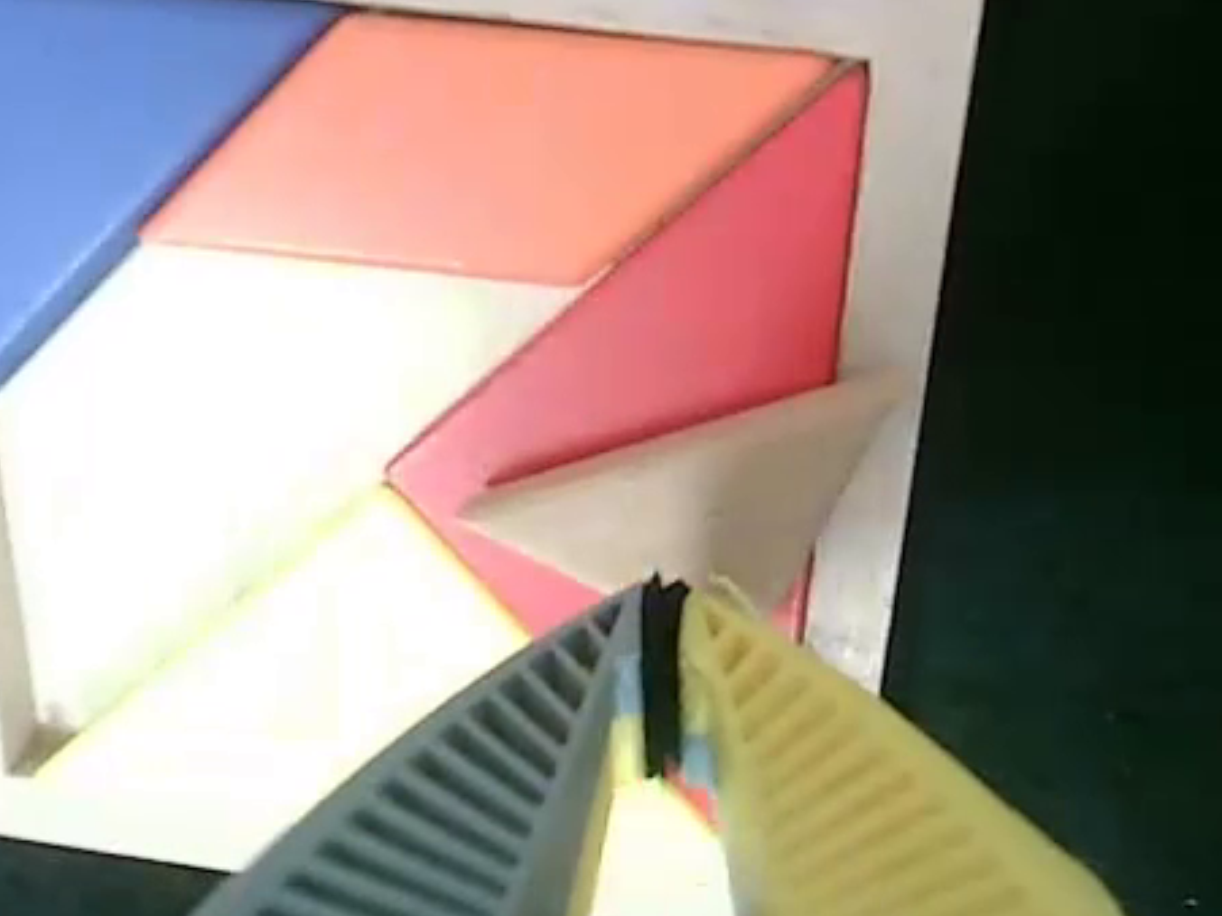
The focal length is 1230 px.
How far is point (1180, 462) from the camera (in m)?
0.13
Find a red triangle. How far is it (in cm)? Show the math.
Location: (711, 323)
Endpoints: (618, 266), (746, 409)
Apparent size = √((746 - 618)² + (409 - 266)²) = 192 px
True size ≈ 2.0 cm
Distance = focal length · true size / apparent size = 1230 · 2.0 / 192 = 12.8 cm
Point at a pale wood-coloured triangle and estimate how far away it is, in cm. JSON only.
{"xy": [730, 494], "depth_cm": 13.3}
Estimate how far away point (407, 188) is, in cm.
12.8
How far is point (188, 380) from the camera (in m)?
0.14
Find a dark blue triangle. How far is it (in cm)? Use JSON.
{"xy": [60, 101], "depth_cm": 12.9}
